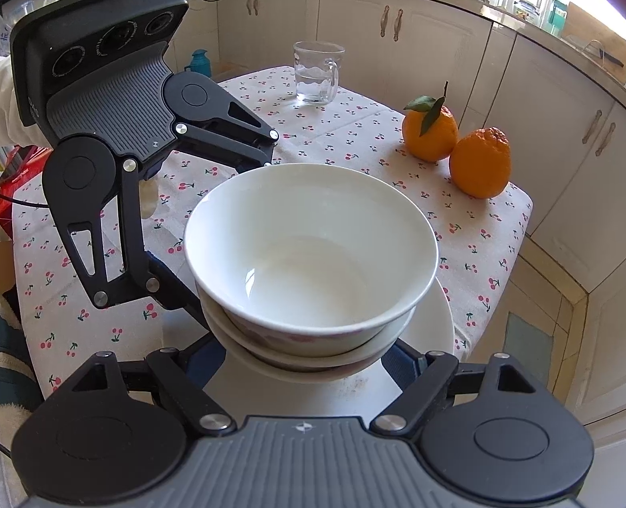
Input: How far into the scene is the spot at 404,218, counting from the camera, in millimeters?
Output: 132 millimeters
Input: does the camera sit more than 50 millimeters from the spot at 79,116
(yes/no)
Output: Yes
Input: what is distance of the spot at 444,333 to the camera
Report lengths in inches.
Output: 6.4 inches
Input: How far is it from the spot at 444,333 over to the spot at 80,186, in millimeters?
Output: 214 millimeters
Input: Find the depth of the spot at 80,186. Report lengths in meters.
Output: 0.108 meters
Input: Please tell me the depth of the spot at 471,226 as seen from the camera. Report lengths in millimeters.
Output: 299 millimeters
